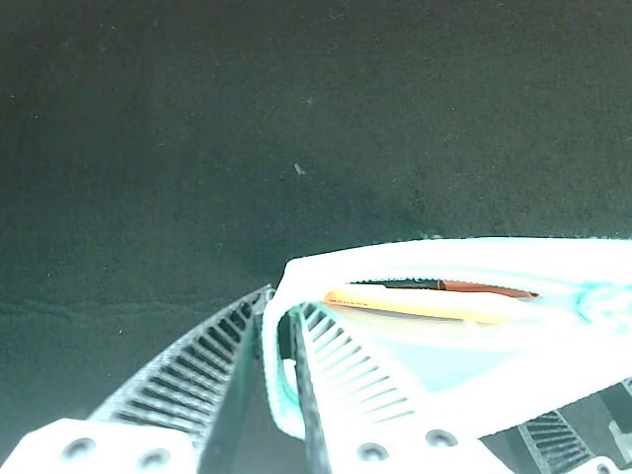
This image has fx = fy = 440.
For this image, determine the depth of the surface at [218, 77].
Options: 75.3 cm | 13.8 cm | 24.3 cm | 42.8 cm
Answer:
24.3 cm
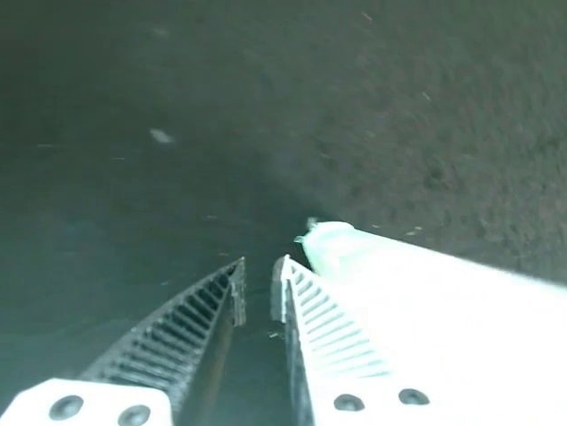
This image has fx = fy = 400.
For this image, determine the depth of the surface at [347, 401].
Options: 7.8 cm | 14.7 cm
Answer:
7.8 cm
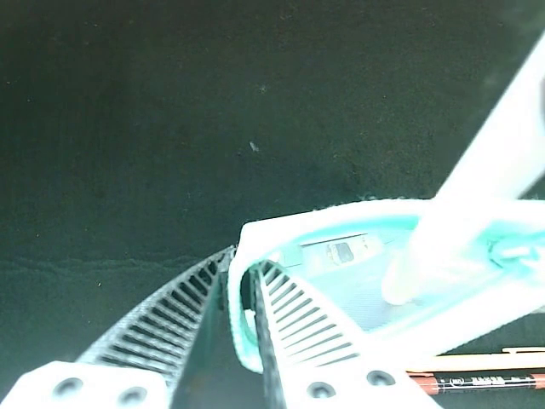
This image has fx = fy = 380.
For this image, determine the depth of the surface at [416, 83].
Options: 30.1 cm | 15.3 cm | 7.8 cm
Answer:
30.1 cm
